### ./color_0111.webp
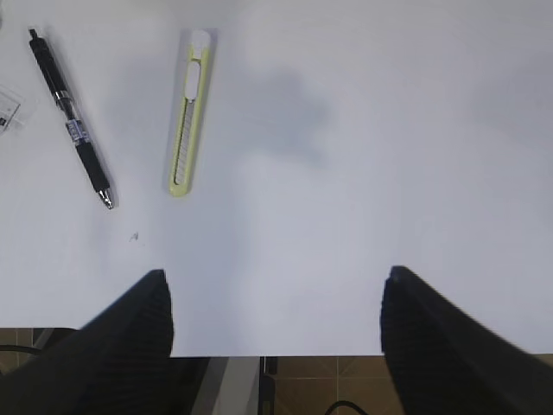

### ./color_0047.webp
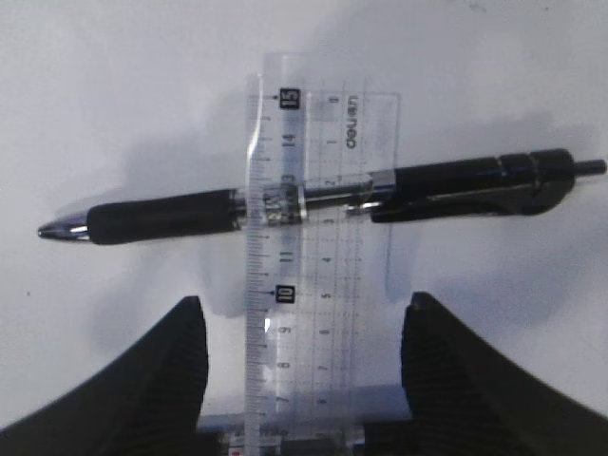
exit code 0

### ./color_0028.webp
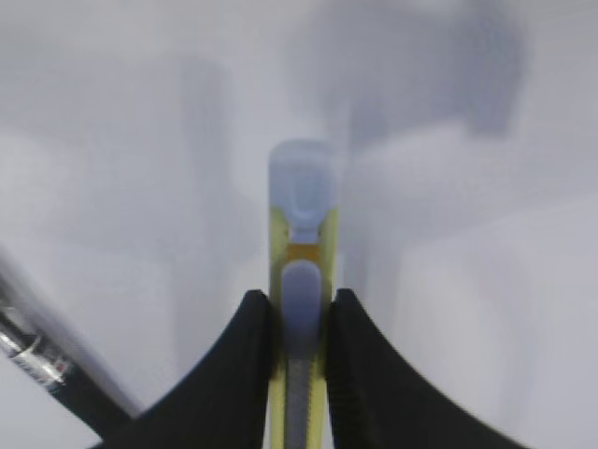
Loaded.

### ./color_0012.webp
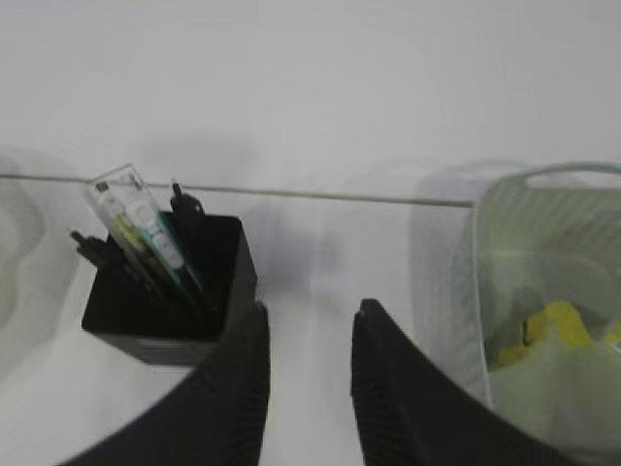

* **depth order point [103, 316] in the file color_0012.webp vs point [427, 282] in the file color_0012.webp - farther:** Point [427, 282] in the file color_0012.webp
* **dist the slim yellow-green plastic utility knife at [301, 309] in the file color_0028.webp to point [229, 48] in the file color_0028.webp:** 65 millimeters
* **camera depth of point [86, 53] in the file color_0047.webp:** 126 millimeters
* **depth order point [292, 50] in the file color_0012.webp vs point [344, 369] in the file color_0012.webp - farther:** Point [292, 50] in the file color_0012.webp
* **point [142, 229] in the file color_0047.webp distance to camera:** 123 millimeters
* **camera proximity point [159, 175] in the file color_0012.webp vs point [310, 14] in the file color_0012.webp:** Point [159, 175] in the file color_0012.webp
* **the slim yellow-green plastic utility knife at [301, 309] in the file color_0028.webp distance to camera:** 105 millimeters
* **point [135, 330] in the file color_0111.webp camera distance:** 92 millimeters
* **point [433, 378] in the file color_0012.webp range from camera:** 82 millimeters
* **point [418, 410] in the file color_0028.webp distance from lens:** 68 millimeters
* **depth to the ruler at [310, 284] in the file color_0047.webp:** 133 millimeters
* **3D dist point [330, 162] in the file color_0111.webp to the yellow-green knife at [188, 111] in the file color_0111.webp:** 117 millimeters
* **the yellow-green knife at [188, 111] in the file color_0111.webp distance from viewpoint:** 325 millimeters
